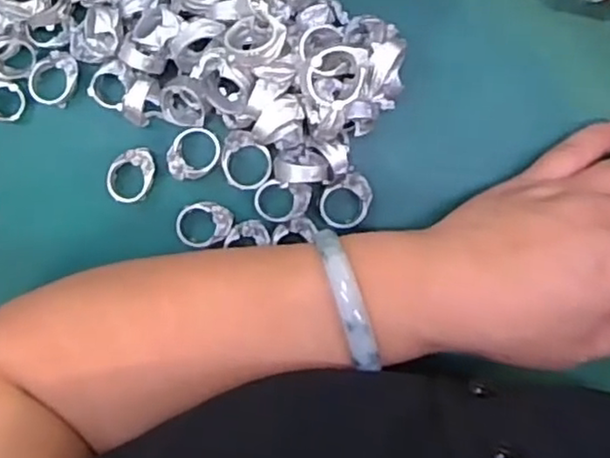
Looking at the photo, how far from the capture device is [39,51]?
1.021 ft

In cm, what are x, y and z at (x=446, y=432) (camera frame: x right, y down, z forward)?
(4.4, 6.7, 24.6)

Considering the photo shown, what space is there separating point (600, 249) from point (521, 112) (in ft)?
0.269

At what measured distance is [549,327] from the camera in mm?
294

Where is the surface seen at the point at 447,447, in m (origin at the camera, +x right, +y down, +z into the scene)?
(0.043, 0.070, 0.238)

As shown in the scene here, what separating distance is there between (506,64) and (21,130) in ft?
0.828

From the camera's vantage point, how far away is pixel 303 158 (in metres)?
0.322

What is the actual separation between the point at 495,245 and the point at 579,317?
41 millimetres

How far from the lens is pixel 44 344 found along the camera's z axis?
0.262 m

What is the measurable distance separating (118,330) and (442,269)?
0.139 m

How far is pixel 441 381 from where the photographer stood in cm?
29.0

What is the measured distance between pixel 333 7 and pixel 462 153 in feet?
0.316

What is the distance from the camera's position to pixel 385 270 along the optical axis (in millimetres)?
291

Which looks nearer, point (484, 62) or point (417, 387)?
point (417, 387)

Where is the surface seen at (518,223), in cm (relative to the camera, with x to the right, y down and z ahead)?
(8.6, -0.5, 30.1)

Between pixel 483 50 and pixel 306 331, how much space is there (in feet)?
0.540

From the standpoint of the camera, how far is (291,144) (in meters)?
0.316

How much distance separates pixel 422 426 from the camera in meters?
0.248

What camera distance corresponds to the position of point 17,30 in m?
0.303
